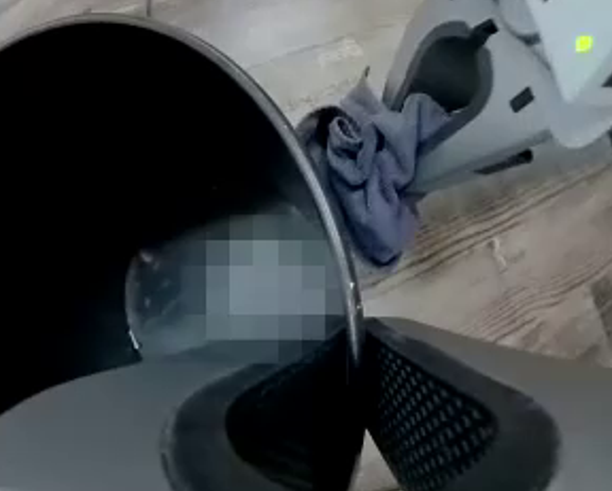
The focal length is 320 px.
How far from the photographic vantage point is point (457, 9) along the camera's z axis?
0.110 m

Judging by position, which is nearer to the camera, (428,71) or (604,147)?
(428,71)

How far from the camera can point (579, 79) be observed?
0.050m

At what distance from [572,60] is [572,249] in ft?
1.168

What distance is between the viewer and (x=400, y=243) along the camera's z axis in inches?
7.43

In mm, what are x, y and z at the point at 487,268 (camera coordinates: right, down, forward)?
(189, 32, 312)

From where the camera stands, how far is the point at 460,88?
0.148 meters

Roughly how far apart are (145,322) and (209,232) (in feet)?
0.239

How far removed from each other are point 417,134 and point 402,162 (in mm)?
16

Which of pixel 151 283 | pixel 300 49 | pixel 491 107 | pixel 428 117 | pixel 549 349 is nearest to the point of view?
pixel 491 107

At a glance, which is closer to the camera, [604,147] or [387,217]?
[387,217]

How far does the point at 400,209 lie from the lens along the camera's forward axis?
0.567ft

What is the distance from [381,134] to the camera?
0.152 meters

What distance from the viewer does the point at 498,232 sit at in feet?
1.029

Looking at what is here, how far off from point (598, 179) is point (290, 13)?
1.541 ft

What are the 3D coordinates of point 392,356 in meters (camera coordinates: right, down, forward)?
(0.024, 0.033, 0.092)

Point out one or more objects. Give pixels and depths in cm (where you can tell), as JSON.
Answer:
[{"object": "cloth", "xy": [375, 171], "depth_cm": 15.9}, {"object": "bin", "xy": [26, 239]}]

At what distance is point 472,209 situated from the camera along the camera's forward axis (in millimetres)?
318
